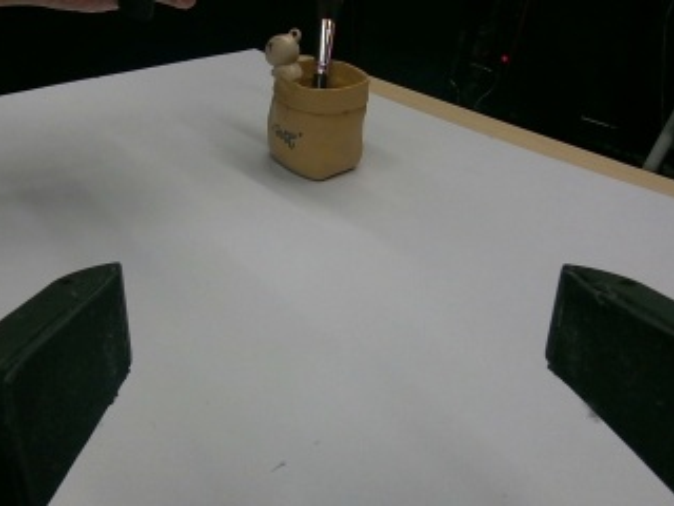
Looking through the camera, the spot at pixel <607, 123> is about 5.8 ft away.
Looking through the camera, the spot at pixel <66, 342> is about 0.2 ft away.
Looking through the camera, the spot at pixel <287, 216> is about 1.1 ft away.
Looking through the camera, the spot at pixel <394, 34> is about 5.3 ft away.
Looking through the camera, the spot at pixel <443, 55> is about 5.7 ft away.
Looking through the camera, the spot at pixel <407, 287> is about 0.9 ft away.
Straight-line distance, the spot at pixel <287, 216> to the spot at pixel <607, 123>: 6.0 ft.
